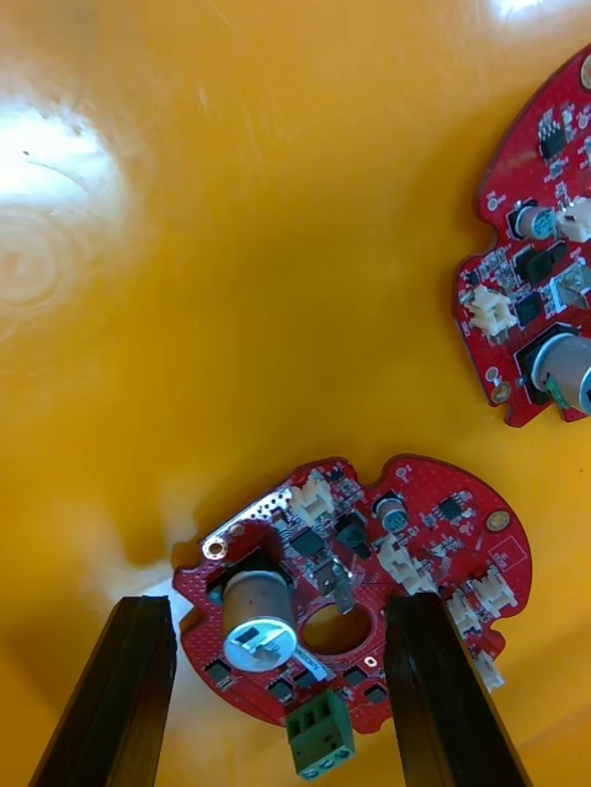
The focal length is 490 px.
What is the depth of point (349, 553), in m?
0.117
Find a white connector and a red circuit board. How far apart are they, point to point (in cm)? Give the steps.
White connector: at (491, 312), depth ≈ 10.1 cm
Red circuit board: at (462, 550), depth ≈ 12.1 cm
Difference across the image ≈ 5.7 cm
Depth difference = 12.1 − 10.1 = 2.0 cm
Distance = √(difference across the image² + depth difference²) = √(5.7² + 2.0²) = 6.0 cm
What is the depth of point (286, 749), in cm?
14.5
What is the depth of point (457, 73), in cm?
10.3
